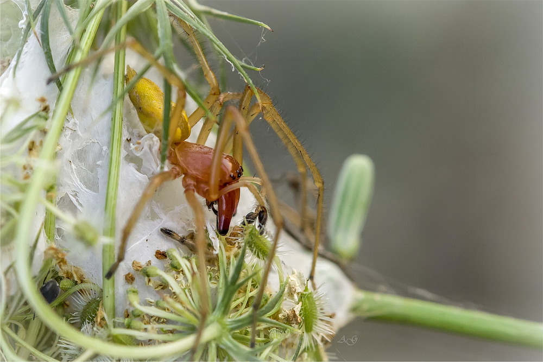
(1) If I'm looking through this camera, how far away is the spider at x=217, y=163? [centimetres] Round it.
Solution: From the lens, the spider at x=217, y=163 is about 4 cm away.
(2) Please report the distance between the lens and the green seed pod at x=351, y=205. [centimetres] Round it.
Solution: The distance between the lens and the green seed pod at x=351, y=205 is 6 cm.
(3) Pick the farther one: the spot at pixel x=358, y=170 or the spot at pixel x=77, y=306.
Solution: Checking the spot at pixel x=358, y=170 against the spot at pixel x=77, y=306, the farther from the camera turns out to be the spot at pixel x=358, y=170.
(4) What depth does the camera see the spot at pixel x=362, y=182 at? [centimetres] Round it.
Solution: The estimated depth of the spot at pixel x=362, y=182 from the camera is 6 cm.
